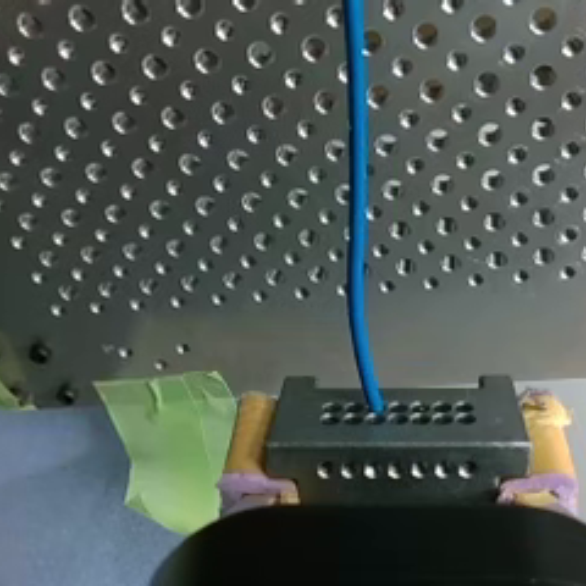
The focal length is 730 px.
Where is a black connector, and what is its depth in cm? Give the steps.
Position in the image: (389, 452)
Endpoints: (267, 439), (528, 439)
Size in pixels = 528 - 267 = 261 px
Physical size ≈ 3.7 cm
Depth = focal length × physical size / size in pixels = 730 × 3.7 / 261 = 10.3 cm
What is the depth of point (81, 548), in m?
0.49
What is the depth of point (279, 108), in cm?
28.1
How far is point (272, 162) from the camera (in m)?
0.29
